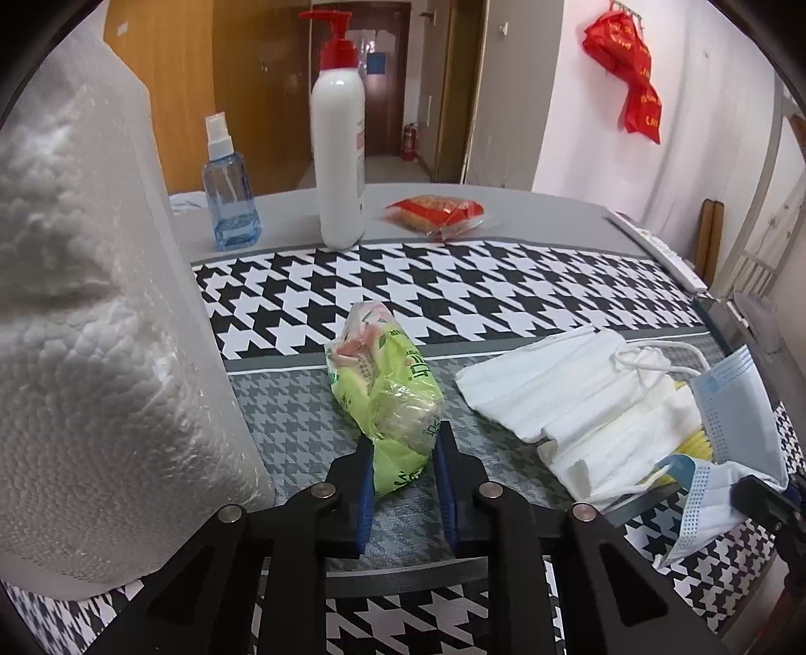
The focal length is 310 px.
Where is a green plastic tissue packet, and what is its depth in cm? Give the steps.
Location: (382, 378)
Edges: (345, 409), (431, 373)
Size in the image = √((431 − 345)² + (409 − 373)²) = 93 px
Real size ≈ 3.7 cm
Depth = focal length × real size / size in the image = 310 × 3.7 / 93 = 12.3 cm
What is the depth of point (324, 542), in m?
0.07
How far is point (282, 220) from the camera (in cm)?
28.1
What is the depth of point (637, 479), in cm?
10.4
